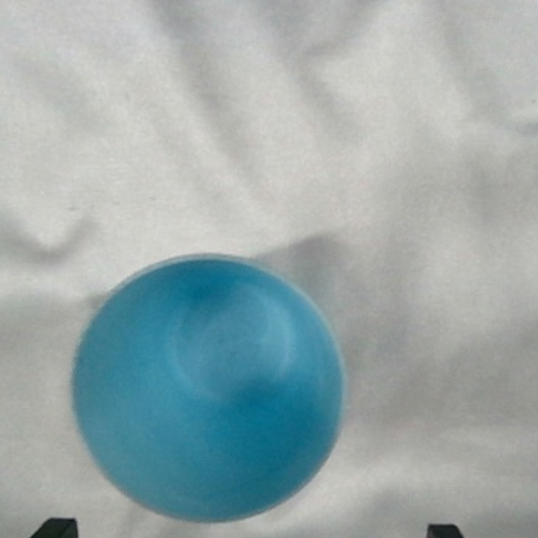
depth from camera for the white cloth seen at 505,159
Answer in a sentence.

The camera sees the white cloth seen at 505,159 at a depth of 24 centimeters.

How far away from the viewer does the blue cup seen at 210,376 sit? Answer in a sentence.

By my estimate, the blue cup seen at 210,376 is 18 centimeters from the camera.

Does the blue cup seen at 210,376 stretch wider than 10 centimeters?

no

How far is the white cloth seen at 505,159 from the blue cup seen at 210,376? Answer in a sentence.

The distance from the white cloth seen at 505,159 to the blue cup seen at 210,376 is 15 centimeters.

